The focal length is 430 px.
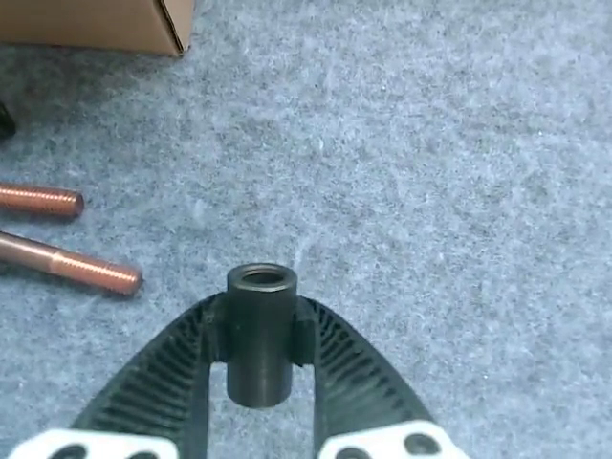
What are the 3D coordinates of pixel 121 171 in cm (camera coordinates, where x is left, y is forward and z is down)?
(7.6, 17.2, -2.3)

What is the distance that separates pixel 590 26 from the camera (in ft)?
0.585

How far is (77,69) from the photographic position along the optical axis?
17.9cm

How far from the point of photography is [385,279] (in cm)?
16.3

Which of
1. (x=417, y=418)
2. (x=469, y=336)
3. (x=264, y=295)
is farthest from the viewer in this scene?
(x=469, y=336)

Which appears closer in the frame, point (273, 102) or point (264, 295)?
point (264, 295)

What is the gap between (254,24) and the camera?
180 mm

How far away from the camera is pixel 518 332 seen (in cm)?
16.0

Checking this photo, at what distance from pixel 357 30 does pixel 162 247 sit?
0.387ft

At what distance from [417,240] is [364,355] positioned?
7.3 cm

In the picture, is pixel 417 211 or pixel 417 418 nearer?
pixel 417 418

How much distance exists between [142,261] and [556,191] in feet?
0.530

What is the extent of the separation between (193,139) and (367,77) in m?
0.075

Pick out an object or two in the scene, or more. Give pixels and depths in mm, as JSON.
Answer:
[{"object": "black sleeve", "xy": [260, 367], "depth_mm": 118}]

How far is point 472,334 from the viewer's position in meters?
0.160

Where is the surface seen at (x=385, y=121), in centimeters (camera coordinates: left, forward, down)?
(-2.9, 17.4, -4.4)

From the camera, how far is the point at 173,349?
0.103 m

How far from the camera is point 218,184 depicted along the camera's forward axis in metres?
0.170
